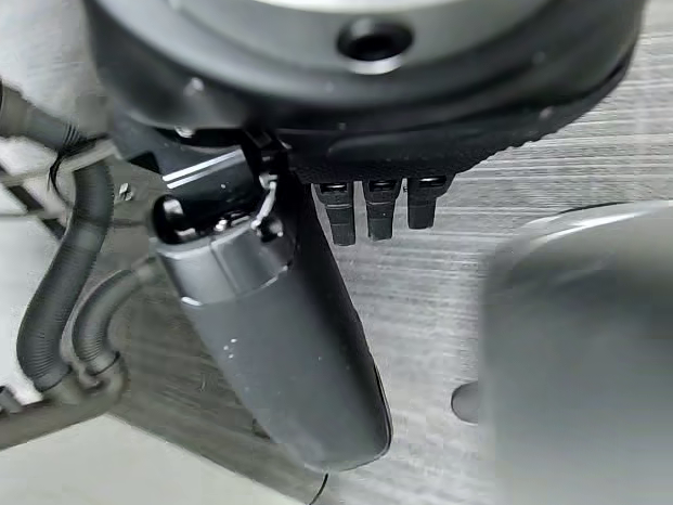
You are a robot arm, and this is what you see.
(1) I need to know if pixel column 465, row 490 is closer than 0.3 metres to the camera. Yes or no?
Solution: no
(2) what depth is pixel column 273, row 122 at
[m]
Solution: Approximately 0.063 metres.
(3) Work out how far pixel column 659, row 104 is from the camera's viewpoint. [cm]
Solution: Looks like 48.7 centimetres.
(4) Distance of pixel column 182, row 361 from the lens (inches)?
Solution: Estimated at 33.4 inches.
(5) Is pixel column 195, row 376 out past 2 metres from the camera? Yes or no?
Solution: no
